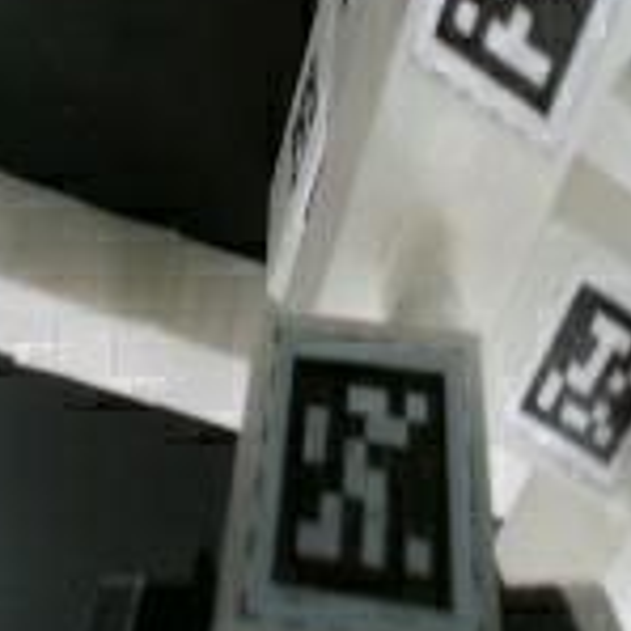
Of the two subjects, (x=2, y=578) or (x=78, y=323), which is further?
(x=2, y=578)

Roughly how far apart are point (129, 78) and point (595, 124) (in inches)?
6.12

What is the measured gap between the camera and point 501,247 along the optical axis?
114 mm

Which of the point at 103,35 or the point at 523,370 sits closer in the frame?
the point at 523,370

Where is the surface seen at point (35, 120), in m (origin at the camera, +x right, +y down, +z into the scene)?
(-0.097, -0.038, 0.229)

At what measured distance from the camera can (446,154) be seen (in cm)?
10.8

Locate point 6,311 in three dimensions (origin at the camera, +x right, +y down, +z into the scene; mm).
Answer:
(-103, -1, 222)

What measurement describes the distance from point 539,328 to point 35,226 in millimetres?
176

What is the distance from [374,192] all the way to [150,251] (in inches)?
5.58

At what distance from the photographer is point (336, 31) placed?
6.57 inches

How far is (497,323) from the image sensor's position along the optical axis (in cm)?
12.0

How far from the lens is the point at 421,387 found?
0.078 m

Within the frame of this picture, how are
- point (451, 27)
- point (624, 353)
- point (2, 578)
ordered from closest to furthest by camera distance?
point (451, 27) < point (624, 353) < point (2, 578)

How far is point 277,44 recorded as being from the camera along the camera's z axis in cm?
21.3

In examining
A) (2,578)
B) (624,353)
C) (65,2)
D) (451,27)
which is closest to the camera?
(451,27)

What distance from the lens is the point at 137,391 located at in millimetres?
231

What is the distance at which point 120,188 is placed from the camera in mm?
238

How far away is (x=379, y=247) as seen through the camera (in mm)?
115

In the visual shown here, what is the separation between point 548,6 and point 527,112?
10mm

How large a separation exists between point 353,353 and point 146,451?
0.225 metres

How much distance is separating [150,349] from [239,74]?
6.0 cm

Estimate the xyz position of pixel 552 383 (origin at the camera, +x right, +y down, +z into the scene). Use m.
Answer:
(0.044, 0.007, 0.125)

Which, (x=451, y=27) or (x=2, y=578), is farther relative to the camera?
(x=2, y=578)
